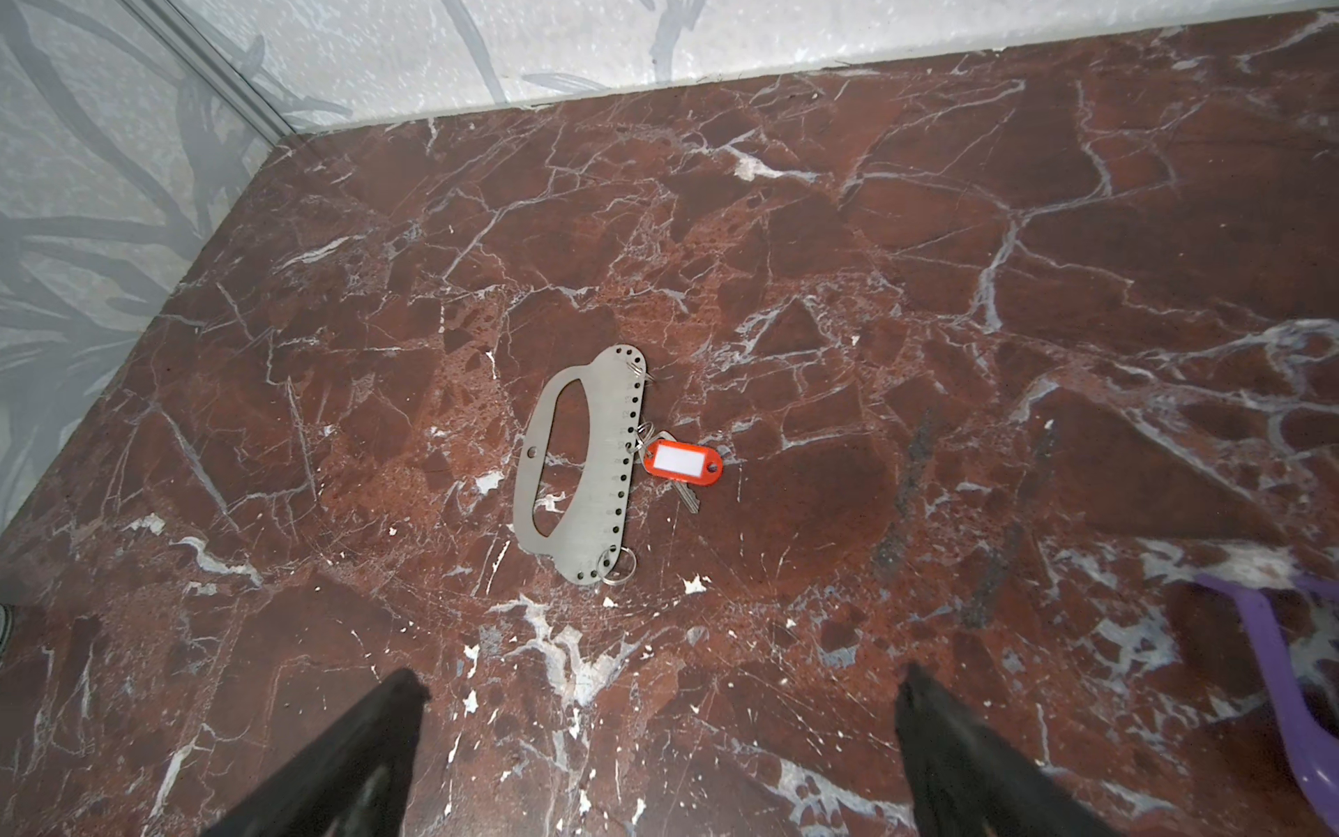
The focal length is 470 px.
Query: Locate the grey plate and estimate the distance from the camera (cm). It may not be in the frame, in which case answer "can't see it".
Result: 604,477, 29.7 centimeters
